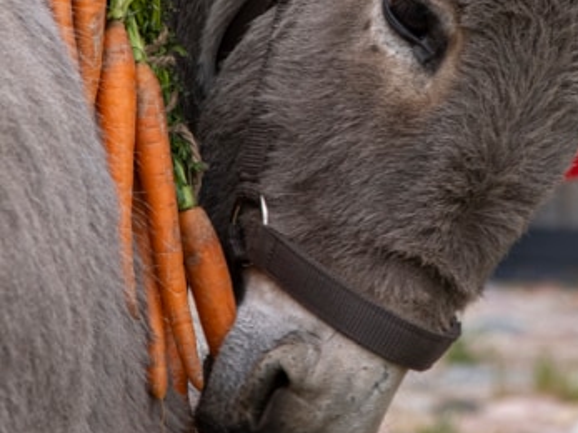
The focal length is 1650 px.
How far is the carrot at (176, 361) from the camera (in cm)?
224.8
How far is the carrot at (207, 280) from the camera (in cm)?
232.2
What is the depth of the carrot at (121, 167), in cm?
218.0
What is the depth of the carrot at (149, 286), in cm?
218.0
